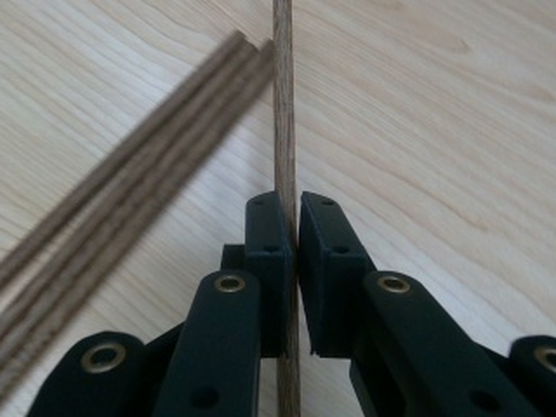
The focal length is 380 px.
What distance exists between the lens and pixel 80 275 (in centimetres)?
12.0

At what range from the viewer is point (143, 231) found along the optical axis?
13.2 cm

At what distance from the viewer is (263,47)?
176mm

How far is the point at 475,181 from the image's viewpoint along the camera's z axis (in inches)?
6.77

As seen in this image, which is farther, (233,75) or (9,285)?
(233,75)

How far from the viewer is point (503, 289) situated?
153 millimetres

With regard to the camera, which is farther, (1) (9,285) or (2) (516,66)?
(2) (516,66)

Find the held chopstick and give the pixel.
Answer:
(284,131)

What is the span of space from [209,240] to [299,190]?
0.042 m

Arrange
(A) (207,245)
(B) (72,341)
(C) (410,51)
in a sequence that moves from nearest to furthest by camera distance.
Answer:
(B) (72,341) < (A) (207,245) < (C) (410,51)

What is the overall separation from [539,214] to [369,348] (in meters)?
0.139

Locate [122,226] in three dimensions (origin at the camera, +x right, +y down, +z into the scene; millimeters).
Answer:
(-55, 6, 129)

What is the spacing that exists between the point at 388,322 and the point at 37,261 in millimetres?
112

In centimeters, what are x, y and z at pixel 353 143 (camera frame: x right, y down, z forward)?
(3.3, -2.9, 16.8)

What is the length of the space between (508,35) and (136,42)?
0.200 m

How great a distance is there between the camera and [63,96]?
14.9 centimetres

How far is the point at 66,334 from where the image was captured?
115 mm

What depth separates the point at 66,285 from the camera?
118 mm
